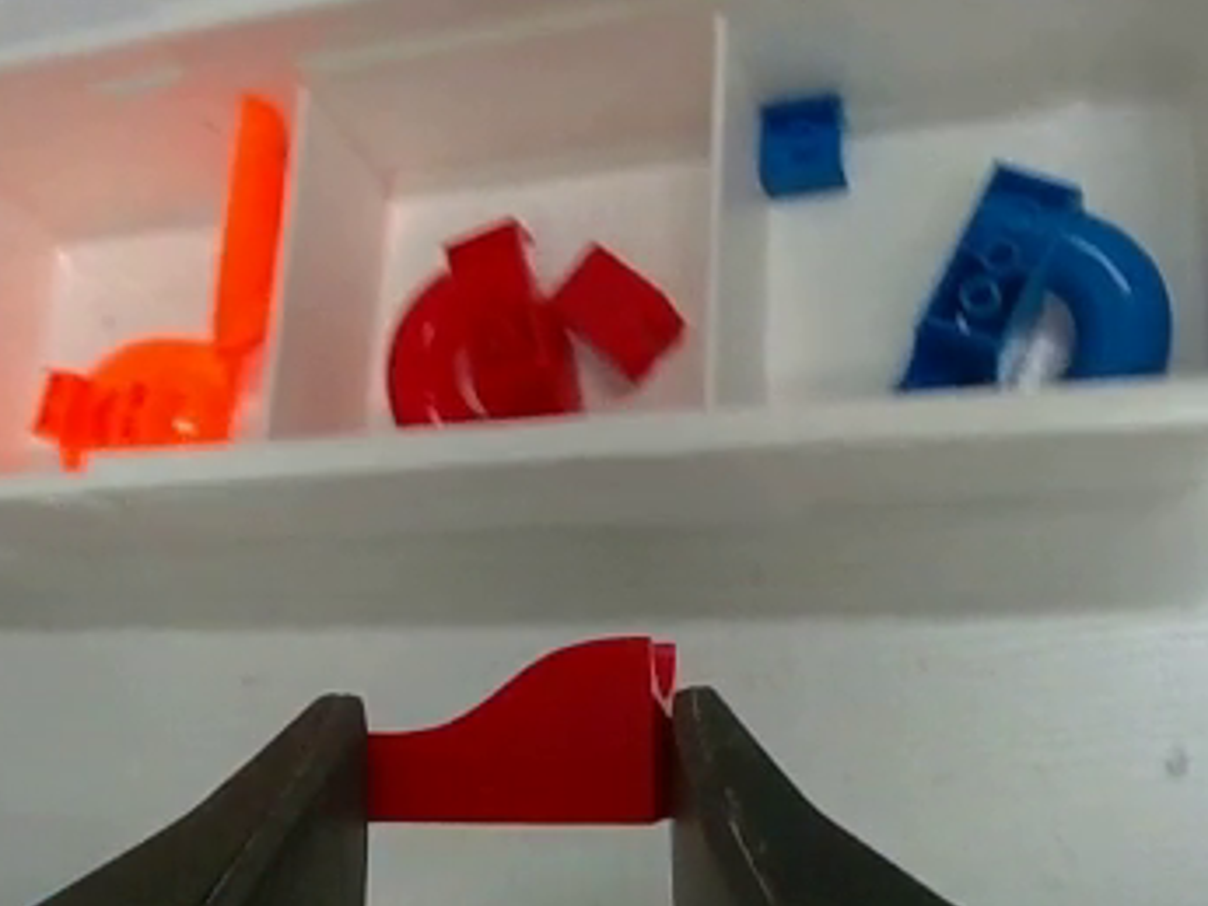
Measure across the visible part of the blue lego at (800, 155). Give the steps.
Physical size ≈ 1.8 cm
Endpoints: (798, 101), (802, 195)
Size in pixels = √((802 - 798)² + (195 - 101)²) = 94 px
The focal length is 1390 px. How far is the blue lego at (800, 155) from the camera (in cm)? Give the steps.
Depth = focal length × physical size / size in pixels = 1390 × 1.8 / 94 = 26.6 cm
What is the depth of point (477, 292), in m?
0.272
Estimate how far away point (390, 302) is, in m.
0.303
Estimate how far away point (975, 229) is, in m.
0.240
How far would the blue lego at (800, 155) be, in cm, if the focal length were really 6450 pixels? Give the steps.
Depth = focal length × physical size / size in pixels = 6450 × 1.8 / 94 = 123.5 cm
